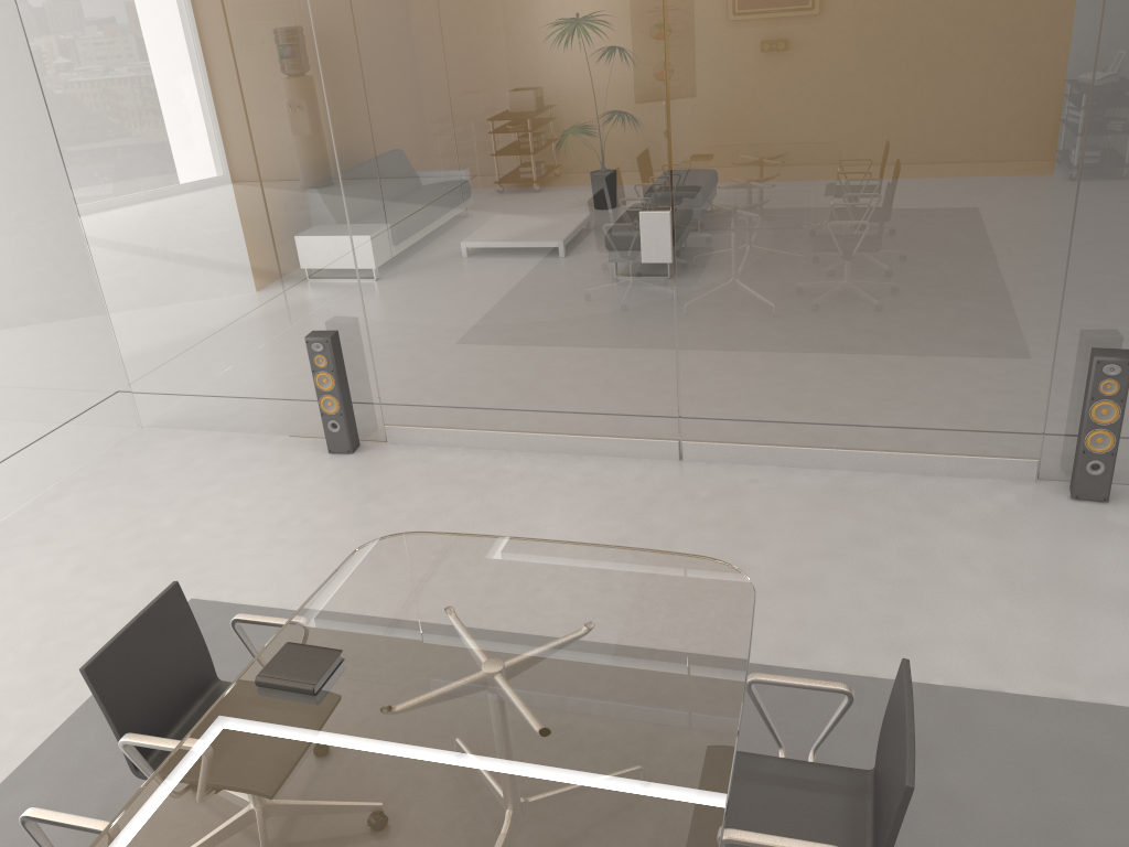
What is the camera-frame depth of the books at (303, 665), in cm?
267.1
